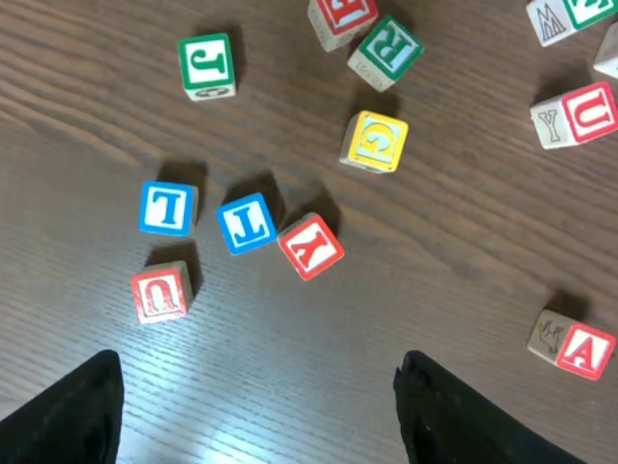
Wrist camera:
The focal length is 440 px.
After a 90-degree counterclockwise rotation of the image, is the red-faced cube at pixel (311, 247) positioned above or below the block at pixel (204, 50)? above
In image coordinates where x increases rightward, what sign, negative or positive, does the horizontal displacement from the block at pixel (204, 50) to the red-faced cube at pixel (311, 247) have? positive
